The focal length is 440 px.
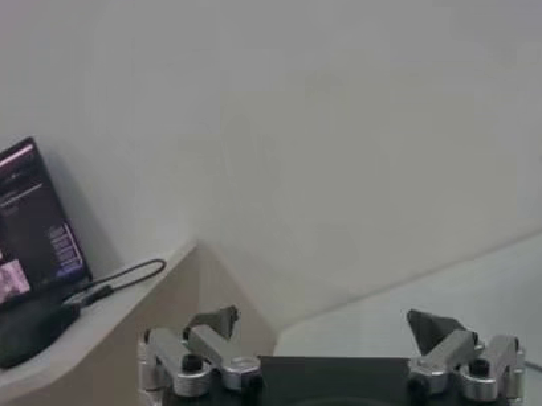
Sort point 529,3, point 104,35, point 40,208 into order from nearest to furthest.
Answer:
point 529,3 < point 104,35 < point 40,208

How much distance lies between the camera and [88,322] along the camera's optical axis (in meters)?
0.509

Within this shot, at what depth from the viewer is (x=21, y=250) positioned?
77.3 cm

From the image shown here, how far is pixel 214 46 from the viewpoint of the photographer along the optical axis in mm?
644

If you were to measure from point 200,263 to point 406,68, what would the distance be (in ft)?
1.449

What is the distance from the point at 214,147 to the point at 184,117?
0.064 meters

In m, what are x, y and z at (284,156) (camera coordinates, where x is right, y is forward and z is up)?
(0.021, 0.658, 0.069)

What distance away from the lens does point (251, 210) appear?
0.691 meters

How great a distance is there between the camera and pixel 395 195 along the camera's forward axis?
63.3cm

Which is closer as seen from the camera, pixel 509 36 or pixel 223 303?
pixel 509 36

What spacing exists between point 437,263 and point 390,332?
0.491 feet

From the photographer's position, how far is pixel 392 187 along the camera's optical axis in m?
0.631

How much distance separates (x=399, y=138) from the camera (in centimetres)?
61.3

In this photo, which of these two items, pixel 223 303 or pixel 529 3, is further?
pixel 223 303

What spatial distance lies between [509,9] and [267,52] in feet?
1.076

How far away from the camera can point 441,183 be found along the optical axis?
2.012 ft

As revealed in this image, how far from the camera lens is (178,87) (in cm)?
67.2

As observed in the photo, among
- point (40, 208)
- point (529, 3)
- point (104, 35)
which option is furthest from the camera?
point (40, 208)

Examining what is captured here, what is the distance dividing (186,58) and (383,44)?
28.7cm

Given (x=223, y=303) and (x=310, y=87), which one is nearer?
(x=310, y=87)

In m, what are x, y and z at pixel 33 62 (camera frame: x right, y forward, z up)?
(-0.372, 0.718, 0.221)

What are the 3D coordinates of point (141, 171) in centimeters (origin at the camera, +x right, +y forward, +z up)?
(-20.6, 71.8, 5.1)

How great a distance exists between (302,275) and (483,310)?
0.923ft
